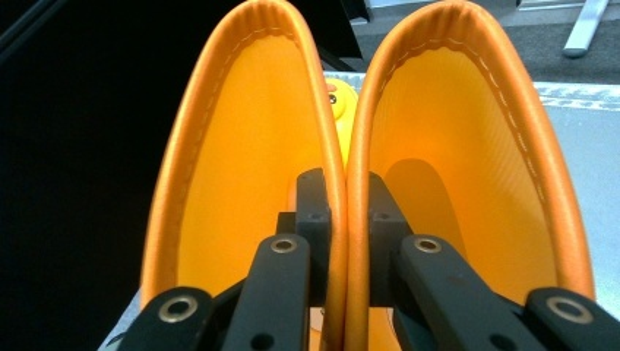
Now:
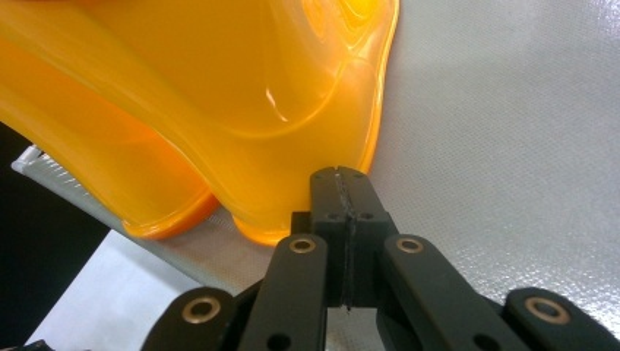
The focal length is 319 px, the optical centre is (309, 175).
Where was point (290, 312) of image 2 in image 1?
on the gripper
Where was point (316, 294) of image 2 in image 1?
on the gripper
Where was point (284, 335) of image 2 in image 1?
on the gripper
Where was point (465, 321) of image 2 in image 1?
on the gripper
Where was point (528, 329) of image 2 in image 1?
on the gripper
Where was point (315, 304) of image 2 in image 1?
on the gripper
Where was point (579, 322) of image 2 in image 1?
on the gripper
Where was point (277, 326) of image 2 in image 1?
on the gripper
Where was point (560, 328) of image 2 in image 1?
on the gripper
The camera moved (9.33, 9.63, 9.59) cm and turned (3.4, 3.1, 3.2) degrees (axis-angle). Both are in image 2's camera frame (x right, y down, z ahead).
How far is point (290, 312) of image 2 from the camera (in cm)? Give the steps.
In image 1: it moves with the camera, so can't triangulate
Depth by eye ≈ 5.3 cm
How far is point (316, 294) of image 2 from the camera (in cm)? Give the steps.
In image 1: it moves with the camera, so can't triangulate
Depth by eye ≈ 5.7 cm
